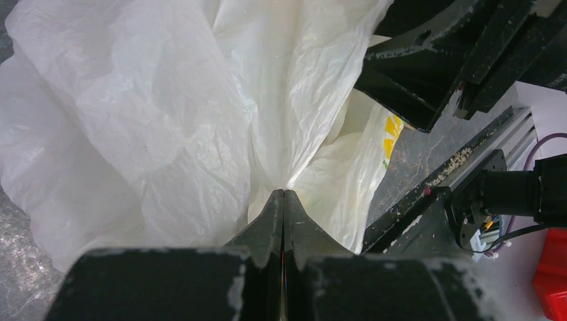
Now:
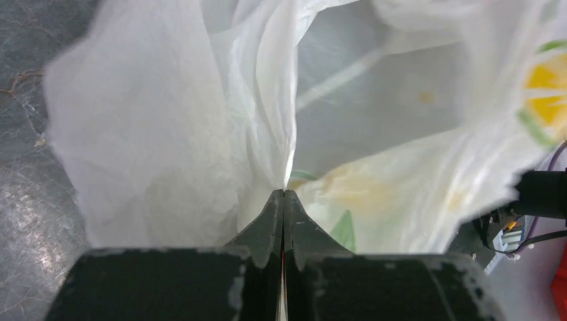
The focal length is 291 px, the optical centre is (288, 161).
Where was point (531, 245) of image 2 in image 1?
[509, 243]
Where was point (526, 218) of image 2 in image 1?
[502, 217]
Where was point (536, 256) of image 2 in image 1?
[516, 253]
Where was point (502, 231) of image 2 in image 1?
[479, 231]
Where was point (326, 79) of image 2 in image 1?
hidden
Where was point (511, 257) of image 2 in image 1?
[490, 255]
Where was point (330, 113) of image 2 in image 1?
hidden
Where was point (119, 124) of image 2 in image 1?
[83, 152]
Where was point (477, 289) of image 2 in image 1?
on the gripper
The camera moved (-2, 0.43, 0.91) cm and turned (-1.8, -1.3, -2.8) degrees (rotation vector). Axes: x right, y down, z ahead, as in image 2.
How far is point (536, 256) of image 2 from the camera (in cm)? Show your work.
Same point in image 1: (516, 253)
Lens distortion: small
Without the rotation = (516, 253) rotated by (1.8, 1.3, 2.8) degrees = (520, 256)
Parallax in x = 520 − 536 = -16 px
Pixels from centre = 520 − 288 = 232 px
Depth = (focal length × move right − pixels from centre × move ahead) / parallax = (291 × (-2) − 232 × 0.91) / (-16) = (-582 − 211.12) / (-16) = -793.12 / (-16) = 49.6 cm
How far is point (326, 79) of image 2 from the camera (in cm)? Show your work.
Same point in image 1: hidden, so can't triangulate
Depth by eye ≈ 22.4 cm
